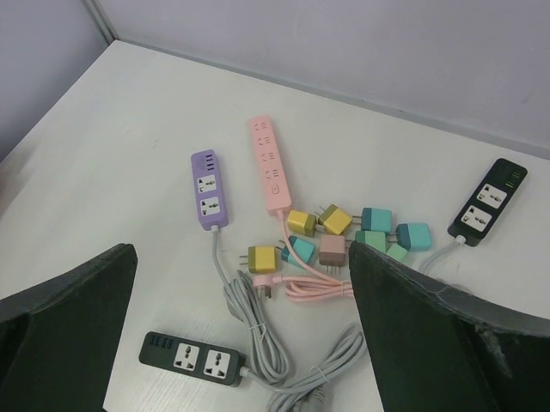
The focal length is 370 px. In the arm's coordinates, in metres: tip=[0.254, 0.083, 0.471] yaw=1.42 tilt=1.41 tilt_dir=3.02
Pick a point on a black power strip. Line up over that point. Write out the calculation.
Black power strip: pixel (204, 360)
Going straight down, the gripper lands at: (297, 372)
Error right in the picture ≈ -0.133 m
Error up in the picture ≈ 0.015 m
Picture right, in the arm's axes = (cos(yaw), sin(yaw)) = (cos(1.42), sin(1.42)) = (0.150, 0.989)
Picture up, in the arm's axes = (-sin(yaw), cos(yaw)) = (-0.989, 0.150)
Move = error right × picture right + error up × picture up = -0.133 × (0.150, 0.989) + 0.015 × (-0.989, 0.150) = (-0.035, -0.129) m
Target = tip + move = (0.254, 0.083) + (-0.035, -0.129) = (0.219, -0.046) m
Length of the move = √((-0.035)² + (-0.129)²) = 0.134 m
Lined up before moving (within 0.02 m)? 0.134 ≥ 0.02, so no
